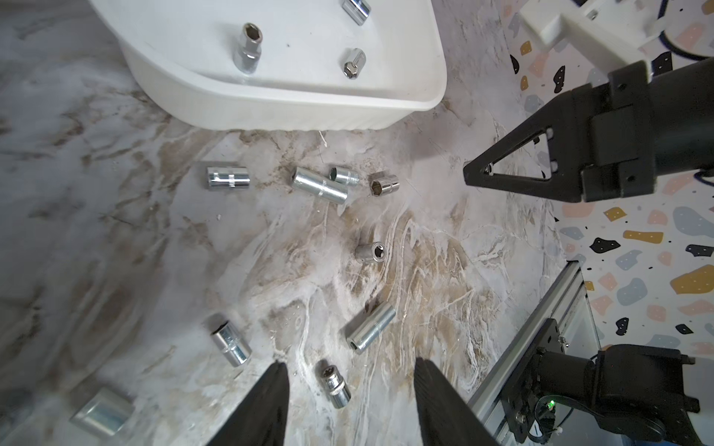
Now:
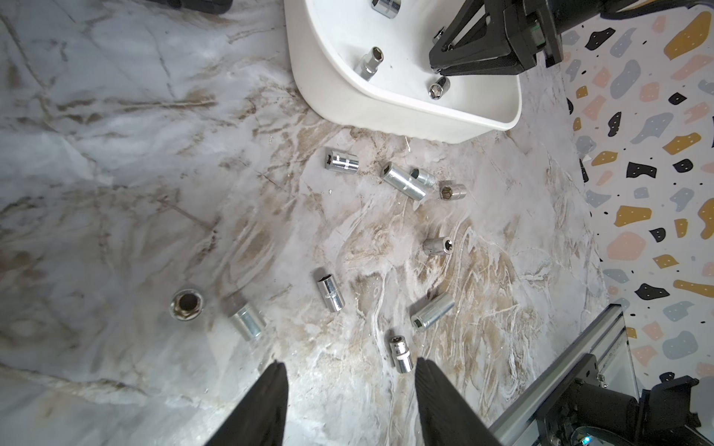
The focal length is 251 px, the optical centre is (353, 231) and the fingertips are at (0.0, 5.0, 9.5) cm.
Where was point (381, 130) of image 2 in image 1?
[281, 129]
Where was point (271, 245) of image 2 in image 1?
[135, 305]
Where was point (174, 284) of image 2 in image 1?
out of view
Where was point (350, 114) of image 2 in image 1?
[224, 119]
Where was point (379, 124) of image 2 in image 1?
[273, 123]
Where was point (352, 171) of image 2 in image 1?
[243, 187]
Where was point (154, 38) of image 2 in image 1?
out of view
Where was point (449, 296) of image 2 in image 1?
[389, 304]
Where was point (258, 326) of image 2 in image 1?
[120, 416]
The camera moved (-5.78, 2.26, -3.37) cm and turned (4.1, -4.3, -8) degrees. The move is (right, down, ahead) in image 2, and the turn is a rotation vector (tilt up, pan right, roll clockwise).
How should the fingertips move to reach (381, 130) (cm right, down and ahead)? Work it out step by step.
In image 1: (281, 129)
Lens distortion: small
Without the rotation = (281, 129) rotated by (-4.1, 4.3, 8) degrees = (315, 144)
Parallax in x = 315 - 381 = -66 px
Pixels from centre = 315 - 353 = -38 px
Depth = (focal length * move right - pixels from centre * move ahead) / parallax = (251 * (-5.78) - (-38) * (-3.37)) / (-66) = (-1450.78 - 128.06) / (-66) = -1578.84 / (-66) = 23.9 cm
Right of the camera: about 2.7 cm
Down from the camera: about -9.0 cm
Offset = (right, down, depth) - fingertips = (2.7, -9.0, 23.9) - (0.0, 5.0, 9.5) = (2.7, -14.0, 14.4) cm
Between the fingers? no
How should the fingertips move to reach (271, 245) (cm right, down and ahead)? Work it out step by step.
In image 1: (135, 305)
Lens distortion: small
Without the rotation = (135, 305) rotated by (-4.1, 4.3, 8) degrees = (154, 291)
Parallax in x = 154 - 271 = -117 px
Pixels from centre = 154 - 353 = -199 px
Depth = (focal length * move right - pixels from centre * move ahead) / parallax = (251 * (-5.78) - (-199) * (-3.37)) / (-117) = (-1450.78 - 670.63) / (-117) = -2121.41 / (-117) = 18.1 cm
Right of the camera = (x - centre x) * depth / focal length = (271 - 353) * 18.1 / 251 = -5.9 cm
Down from the camera = (y - centre y) * depth / focal length = (245 - 231) * 18.1 / 251 = 1.0 cm
Offset = (right, down, depth) - fingertips = (-5.9, 1.0, 18.1) - (0.0, 5.0, 9.5) = (-5.9, -4.0, 8.6) cm
Between the fingers? no
